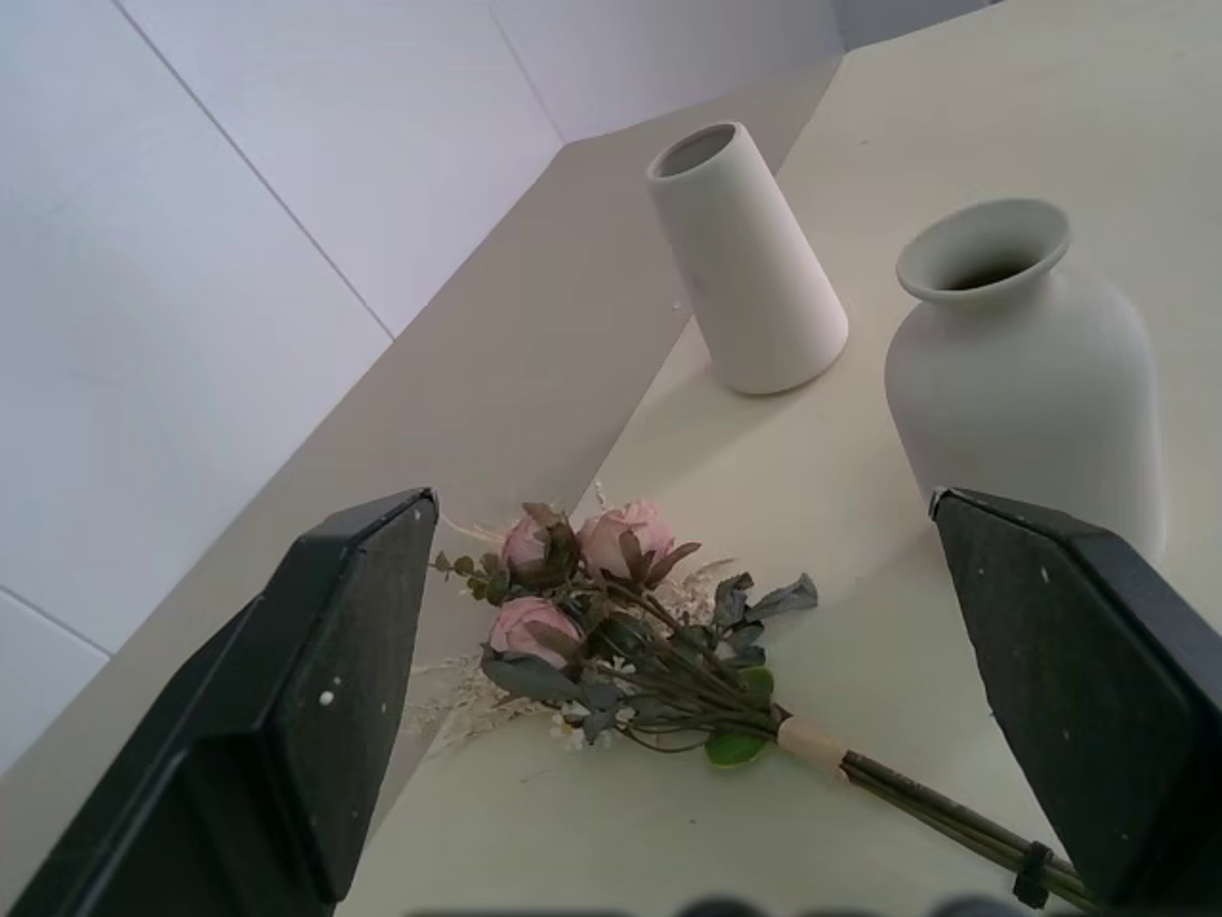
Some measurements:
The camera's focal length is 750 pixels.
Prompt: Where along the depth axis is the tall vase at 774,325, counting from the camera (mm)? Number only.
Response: 396

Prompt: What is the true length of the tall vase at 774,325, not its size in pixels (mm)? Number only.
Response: 144

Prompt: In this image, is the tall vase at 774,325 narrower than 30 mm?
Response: No.

